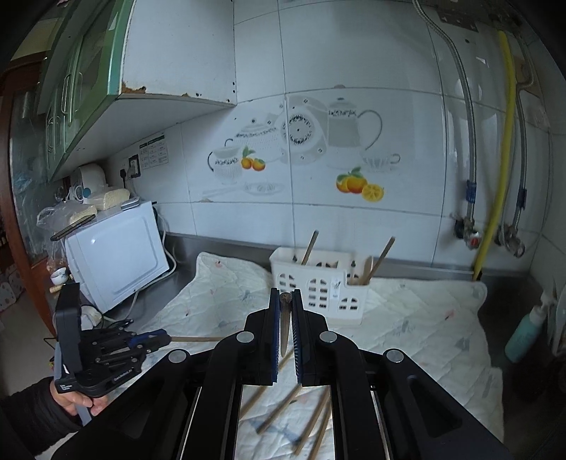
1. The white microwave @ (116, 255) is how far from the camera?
Around 48.6 cm.
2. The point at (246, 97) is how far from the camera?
Around 42.3 cm.
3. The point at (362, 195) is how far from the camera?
Around 41.9 cm.
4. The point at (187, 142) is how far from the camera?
Around 53.6 cm.
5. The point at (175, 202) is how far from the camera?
Around 64.7 cm.
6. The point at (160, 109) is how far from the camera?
Around 32.5 cm.
